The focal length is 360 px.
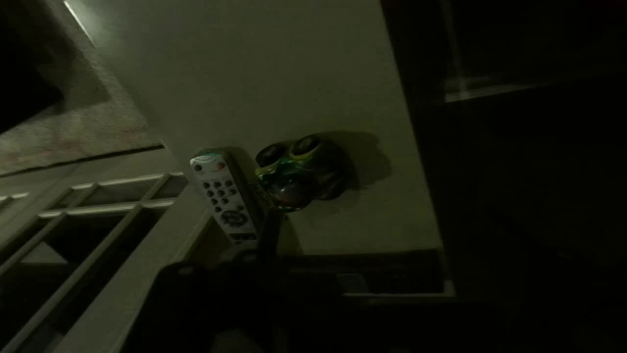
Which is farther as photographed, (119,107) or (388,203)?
(119,107)

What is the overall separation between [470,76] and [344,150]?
0.752 meters

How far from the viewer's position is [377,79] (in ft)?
0.905

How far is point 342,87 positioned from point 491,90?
31.51 inches

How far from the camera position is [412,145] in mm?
304

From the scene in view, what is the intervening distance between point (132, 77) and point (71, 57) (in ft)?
4.482

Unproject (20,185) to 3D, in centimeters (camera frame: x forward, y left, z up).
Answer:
(181.6, 149.1, -3.3)

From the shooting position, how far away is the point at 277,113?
0.319 meters

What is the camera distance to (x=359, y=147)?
0.318 meters

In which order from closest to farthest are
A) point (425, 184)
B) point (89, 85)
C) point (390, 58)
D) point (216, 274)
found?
1. point (216, 274)
2. point (390, 58)
3. point (425, 184)
4. point (89, 85)

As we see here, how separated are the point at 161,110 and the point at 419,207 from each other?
0.878 feet

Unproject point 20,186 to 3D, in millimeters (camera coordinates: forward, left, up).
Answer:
(1806, 1481, -38)

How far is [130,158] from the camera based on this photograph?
5.402ft

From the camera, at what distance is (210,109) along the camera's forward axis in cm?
33.6

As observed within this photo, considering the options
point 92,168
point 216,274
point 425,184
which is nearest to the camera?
point 216,274

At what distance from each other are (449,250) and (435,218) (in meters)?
0.058

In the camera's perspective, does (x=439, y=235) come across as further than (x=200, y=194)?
No

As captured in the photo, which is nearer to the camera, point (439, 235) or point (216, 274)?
point (216, 274)

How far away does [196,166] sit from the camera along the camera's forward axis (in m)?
0.370

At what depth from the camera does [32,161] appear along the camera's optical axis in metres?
1.900

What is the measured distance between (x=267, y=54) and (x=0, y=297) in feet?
4.363

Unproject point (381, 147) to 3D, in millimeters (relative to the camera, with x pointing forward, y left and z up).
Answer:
(312, -57, 27)

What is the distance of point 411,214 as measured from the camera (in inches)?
13.77
